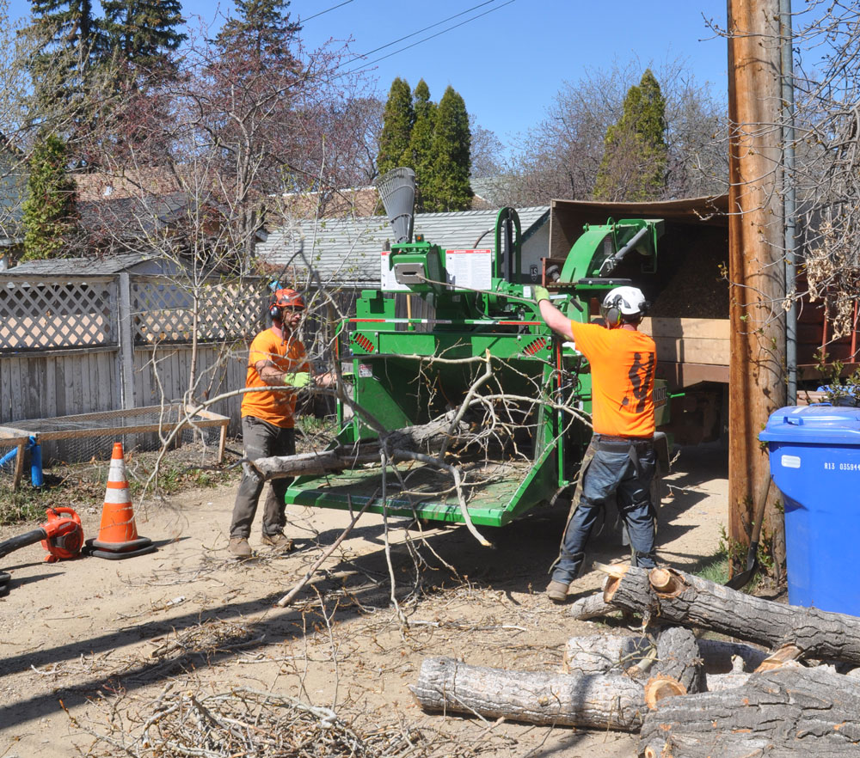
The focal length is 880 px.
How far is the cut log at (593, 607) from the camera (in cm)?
493.8
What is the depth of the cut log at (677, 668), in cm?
379.7
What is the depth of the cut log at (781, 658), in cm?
404.3
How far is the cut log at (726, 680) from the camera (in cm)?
397.7
